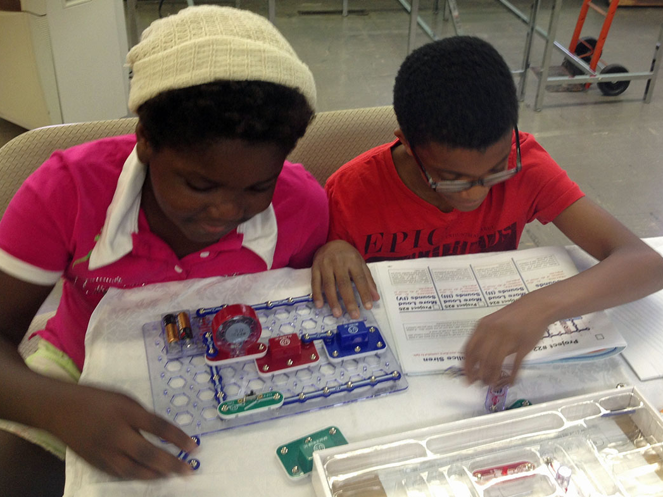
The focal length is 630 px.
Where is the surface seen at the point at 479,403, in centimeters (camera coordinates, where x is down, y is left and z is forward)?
(19, -18, 78)

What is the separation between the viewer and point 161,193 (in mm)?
817

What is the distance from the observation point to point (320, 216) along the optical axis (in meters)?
1.08

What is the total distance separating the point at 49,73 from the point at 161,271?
200 cm

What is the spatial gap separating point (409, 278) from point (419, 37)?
3755 millimetres

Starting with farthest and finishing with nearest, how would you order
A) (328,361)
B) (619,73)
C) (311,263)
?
(619,73) > (311,263) > (328,361)

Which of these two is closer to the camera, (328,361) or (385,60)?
(328,361)

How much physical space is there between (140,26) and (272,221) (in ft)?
11.9

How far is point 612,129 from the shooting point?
3.17 meters

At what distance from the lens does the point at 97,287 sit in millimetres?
988

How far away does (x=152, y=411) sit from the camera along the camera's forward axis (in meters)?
0.70

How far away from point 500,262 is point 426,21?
4075mm

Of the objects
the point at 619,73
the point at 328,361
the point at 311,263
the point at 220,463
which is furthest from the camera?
the point at 619,73

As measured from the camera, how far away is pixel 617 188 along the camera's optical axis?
105 inches

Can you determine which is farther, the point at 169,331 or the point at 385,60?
the point at 385,60

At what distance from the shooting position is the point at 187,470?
2.11 ft

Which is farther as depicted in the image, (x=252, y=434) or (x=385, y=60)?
(x=385, y=60)

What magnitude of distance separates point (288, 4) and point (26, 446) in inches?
182

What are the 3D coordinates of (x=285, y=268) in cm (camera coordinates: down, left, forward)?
(3, 7, 100)

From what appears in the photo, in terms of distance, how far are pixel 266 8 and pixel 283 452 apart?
4423 mm

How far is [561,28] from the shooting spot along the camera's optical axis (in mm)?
4507

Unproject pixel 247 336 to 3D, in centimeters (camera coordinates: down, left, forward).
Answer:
(11, 10, 79)

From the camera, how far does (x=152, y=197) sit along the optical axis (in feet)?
3.04
